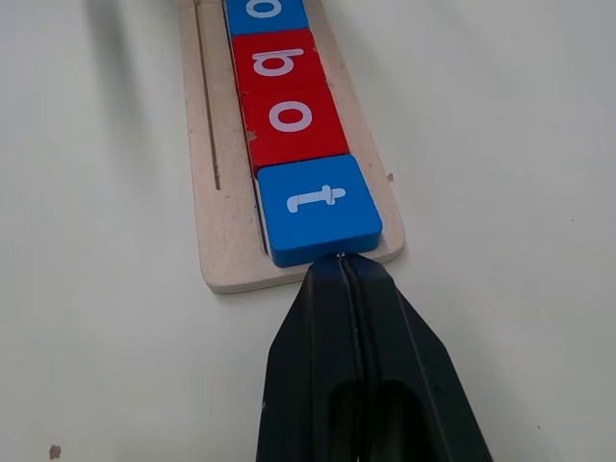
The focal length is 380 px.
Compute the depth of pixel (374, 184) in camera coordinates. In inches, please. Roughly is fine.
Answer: The camera is 5 inches from pixel (374, 184).
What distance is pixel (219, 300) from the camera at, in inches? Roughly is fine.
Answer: Maybe 4 inches.
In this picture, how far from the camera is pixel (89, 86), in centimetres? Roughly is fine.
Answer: I'd estimate 15 centimetres.
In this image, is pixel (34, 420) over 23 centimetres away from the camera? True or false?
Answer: False.
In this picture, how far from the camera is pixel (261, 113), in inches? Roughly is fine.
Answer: That's 5 inches.
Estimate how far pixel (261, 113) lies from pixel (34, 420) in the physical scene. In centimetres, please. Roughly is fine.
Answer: Roughly 11 centimetres.
